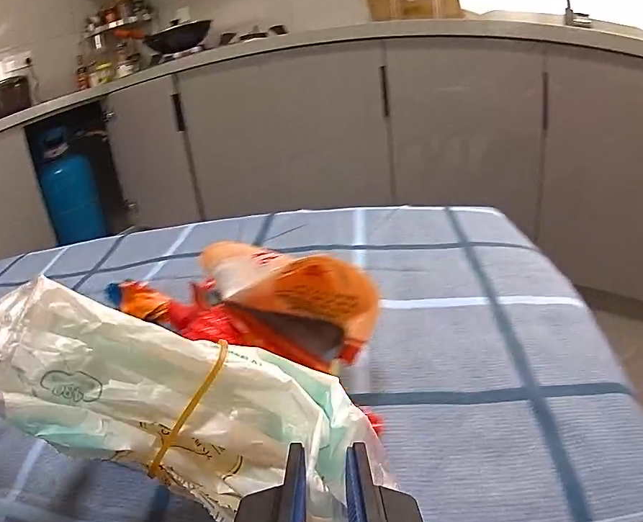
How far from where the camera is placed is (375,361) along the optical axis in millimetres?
284

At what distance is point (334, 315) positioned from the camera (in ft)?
0.736

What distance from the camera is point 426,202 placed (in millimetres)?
1266

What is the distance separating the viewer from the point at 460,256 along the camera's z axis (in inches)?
15.95

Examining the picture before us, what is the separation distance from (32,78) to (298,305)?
2416 mm

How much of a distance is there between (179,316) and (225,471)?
192 mm

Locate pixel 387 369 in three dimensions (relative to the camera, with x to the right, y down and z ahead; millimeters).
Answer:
(42, 68, 274)

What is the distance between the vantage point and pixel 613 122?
0.887 meters

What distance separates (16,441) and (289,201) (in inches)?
51.99

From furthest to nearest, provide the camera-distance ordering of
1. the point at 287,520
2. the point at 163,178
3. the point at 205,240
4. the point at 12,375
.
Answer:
the point at 163,178
the point at 205,240
the point at 12,375
the point at 287,520

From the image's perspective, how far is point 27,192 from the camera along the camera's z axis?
4.837 feet

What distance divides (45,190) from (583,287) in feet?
6.721

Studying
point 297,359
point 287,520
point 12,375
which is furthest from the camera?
point 297,359

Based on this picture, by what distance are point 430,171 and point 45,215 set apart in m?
1.455

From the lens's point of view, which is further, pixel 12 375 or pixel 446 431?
pixel 446 431

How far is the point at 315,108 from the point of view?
131.2cm

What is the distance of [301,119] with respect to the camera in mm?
1350

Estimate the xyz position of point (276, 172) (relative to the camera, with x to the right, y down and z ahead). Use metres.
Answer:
(-0.151, -0.303, 1.489)

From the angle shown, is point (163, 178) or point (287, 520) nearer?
point (287, 520)

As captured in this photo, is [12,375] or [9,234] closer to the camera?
[12,375]

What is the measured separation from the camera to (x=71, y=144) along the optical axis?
179.2cm

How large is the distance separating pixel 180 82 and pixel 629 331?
5.535 feet

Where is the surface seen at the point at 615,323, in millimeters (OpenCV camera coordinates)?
(833, 138, 1054)
